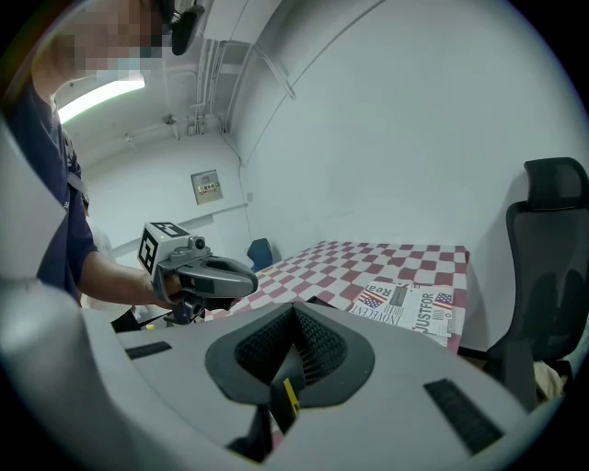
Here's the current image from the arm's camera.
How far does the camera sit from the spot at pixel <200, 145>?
2.00m
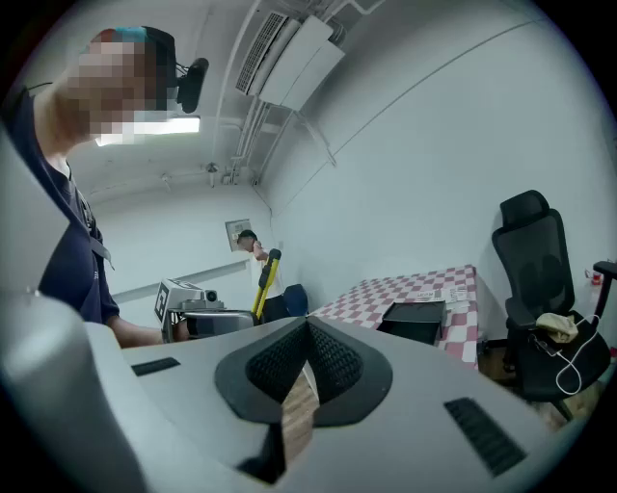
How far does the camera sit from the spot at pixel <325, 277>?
1.99m
